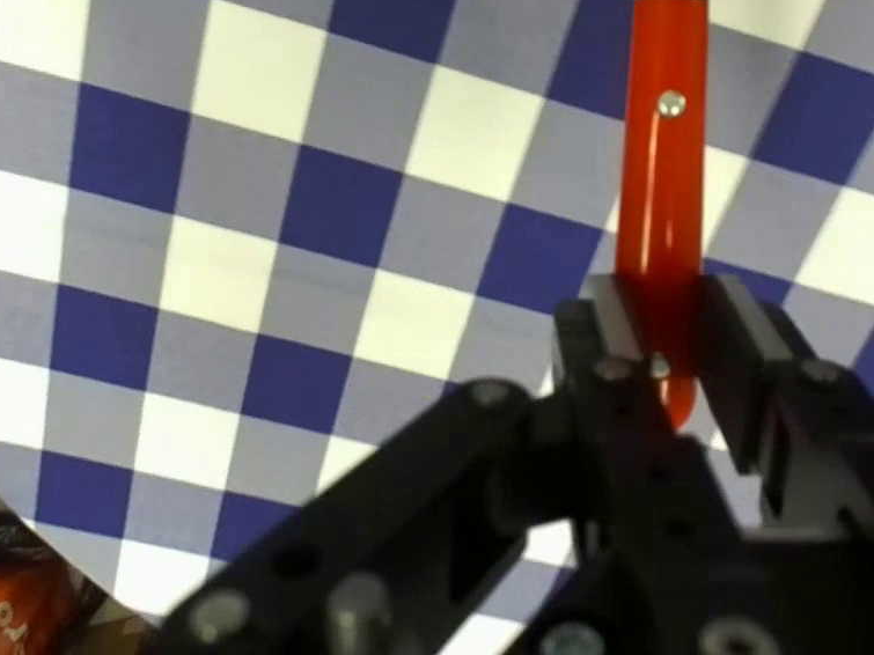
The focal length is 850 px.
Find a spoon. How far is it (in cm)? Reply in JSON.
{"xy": [667, 133], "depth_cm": 15.9}
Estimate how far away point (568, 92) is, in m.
0.314
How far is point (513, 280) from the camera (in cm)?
34.7
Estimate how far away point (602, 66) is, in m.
0.309
